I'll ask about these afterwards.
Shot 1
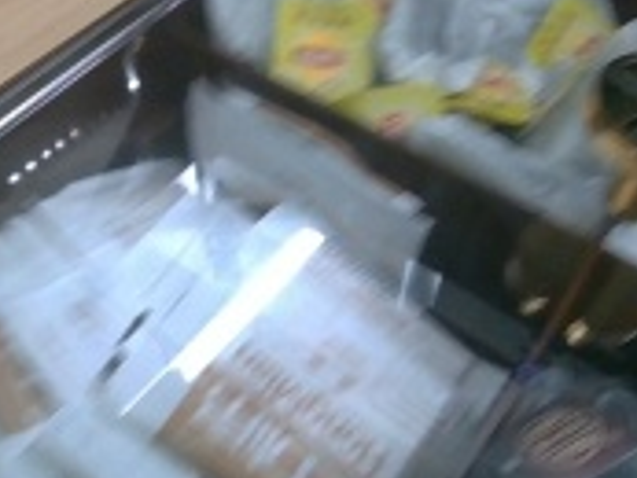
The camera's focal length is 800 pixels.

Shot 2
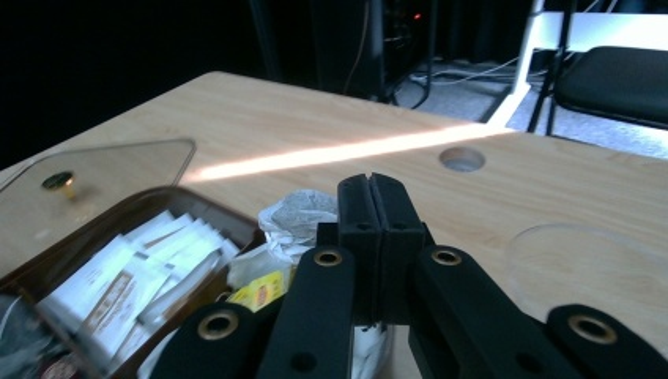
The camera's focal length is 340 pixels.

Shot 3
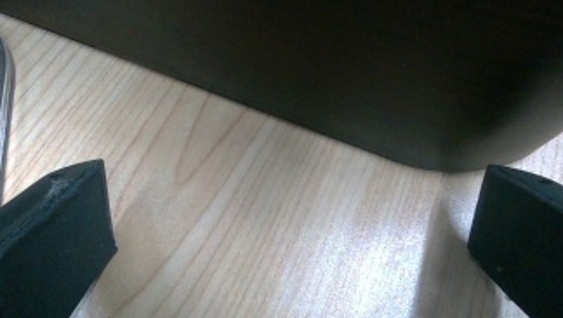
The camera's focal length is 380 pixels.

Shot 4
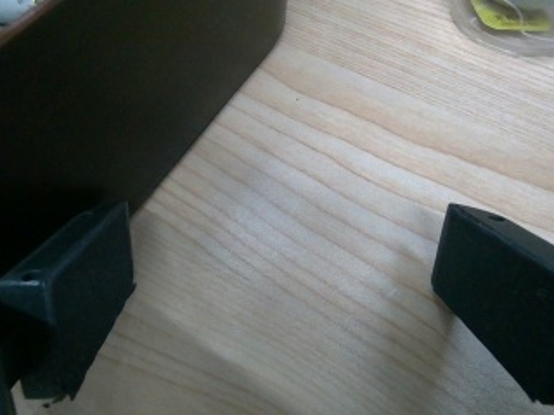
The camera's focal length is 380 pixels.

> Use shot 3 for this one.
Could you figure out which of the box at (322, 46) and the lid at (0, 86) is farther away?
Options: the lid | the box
the lid
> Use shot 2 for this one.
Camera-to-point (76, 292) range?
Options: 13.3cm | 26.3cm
26.3cm
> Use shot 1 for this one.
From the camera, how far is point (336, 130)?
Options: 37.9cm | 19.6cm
19.6cm
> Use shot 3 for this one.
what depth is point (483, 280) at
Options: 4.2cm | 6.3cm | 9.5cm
9.5cm
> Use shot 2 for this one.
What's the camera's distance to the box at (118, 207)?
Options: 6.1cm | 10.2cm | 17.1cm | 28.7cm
28.7cm
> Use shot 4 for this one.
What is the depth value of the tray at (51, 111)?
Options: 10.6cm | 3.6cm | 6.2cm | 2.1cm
6.2cm
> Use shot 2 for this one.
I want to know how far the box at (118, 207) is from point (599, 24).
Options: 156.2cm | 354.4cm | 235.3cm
156.2cm
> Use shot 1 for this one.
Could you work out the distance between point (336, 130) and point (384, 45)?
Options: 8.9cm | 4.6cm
4.6cm
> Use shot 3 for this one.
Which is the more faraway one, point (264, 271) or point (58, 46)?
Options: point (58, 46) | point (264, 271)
point (58, 46)
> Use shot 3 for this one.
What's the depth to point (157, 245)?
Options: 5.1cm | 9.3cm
9.3cm
